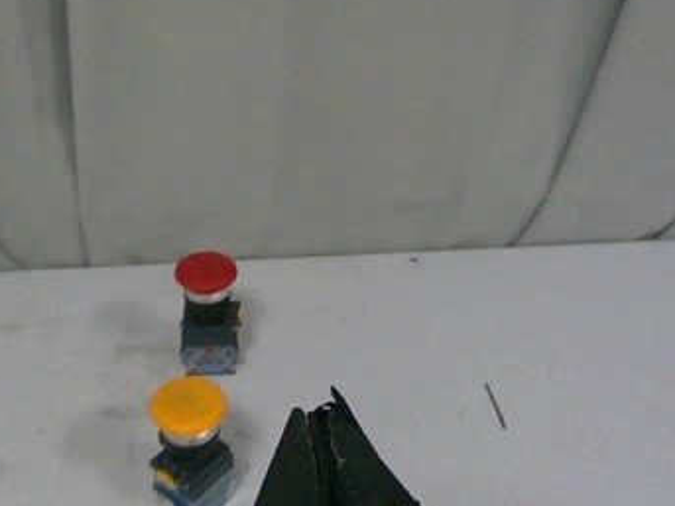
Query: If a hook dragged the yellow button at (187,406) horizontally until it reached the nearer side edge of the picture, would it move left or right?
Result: Left
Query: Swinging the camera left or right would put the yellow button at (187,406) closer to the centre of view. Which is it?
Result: Left
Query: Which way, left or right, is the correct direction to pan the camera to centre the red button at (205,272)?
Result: Left
